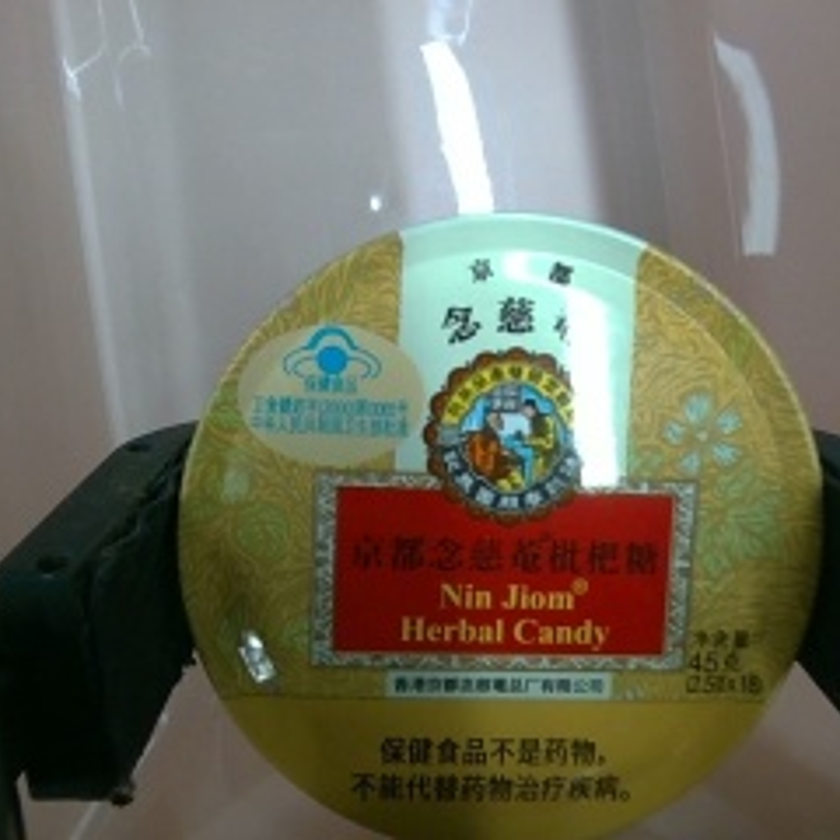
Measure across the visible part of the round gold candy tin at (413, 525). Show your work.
Real size ≈ 6.7 cm
Endpoints: (180, 525), (817, 525)
Size in pixels = 817 - 180 = 637 px
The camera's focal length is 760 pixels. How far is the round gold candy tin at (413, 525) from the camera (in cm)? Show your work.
Depth = focal length * real size / size in pixels = 760 * 6.7 / 637 = 8.0 cm
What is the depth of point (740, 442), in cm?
7.9
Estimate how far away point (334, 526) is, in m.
0.077
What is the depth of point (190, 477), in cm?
7.8
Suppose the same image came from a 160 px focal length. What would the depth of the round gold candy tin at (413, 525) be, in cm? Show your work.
Depth = focal length * real size / size in pixels = 160 * 6.7 / 637 = 1.7 cm
